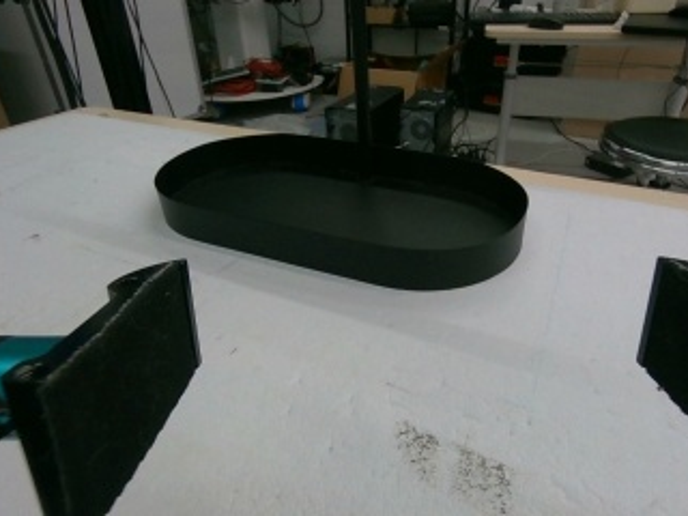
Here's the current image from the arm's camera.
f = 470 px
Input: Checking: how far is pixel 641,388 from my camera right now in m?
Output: It's roughly 0.213 meters from the lens.
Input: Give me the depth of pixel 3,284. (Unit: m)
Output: It's roughly 0.315 meters from the lens.
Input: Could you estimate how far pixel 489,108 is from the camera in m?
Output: Approximately 2.858 meters.
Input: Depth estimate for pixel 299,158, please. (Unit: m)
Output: About 0.452 meters.
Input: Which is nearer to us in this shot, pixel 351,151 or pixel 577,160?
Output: Should be pixel 351,151.
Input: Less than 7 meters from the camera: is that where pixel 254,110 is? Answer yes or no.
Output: Yes.
